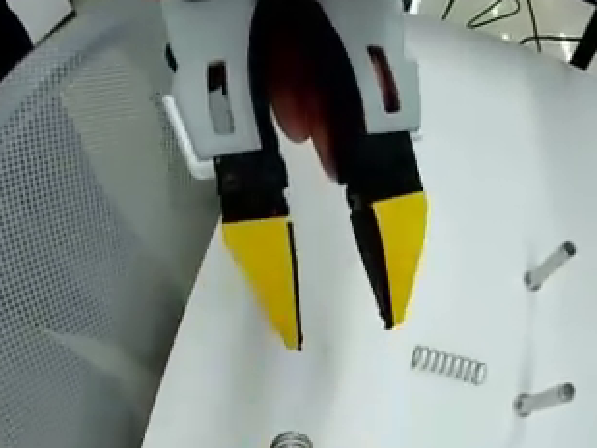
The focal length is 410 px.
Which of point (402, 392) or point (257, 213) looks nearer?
point (257, 213)

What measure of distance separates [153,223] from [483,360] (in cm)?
28.1

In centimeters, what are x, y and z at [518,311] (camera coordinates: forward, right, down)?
(27.5, 16.9, 6.1)

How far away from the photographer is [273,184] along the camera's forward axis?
0.130 m

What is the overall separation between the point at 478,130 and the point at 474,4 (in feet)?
6.562

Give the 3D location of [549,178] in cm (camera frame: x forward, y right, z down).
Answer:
(34.5, 24.4, -5.3)

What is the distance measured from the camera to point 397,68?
0.135 m

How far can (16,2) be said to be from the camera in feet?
4.838

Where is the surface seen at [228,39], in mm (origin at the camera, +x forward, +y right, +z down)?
(129, -23, -64)

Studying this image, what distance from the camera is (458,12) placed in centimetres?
177.8

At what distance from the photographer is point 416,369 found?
25.4cm

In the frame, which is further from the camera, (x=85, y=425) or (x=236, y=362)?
(x=85, y=425)

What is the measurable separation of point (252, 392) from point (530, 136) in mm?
365

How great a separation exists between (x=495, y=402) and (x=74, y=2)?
2834 mm

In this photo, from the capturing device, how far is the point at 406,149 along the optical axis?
0.137 m

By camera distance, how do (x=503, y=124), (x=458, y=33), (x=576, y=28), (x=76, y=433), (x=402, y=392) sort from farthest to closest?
1. (x=576, y=28)
2. (x=458, y=33)
3. (x=503, y=124)
4. (x=76, y=433)
5. (x=402, y=392)

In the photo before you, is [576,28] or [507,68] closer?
[507,68]

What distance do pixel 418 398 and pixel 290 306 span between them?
163mm

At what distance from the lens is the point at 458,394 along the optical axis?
0.244 m

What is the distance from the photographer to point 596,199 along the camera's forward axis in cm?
33.5

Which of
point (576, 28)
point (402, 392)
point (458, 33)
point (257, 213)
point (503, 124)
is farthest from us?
point (576, 28)

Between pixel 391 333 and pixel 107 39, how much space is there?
0.278 m

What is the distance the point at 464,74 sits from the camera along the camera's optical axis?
42.1 centimetres
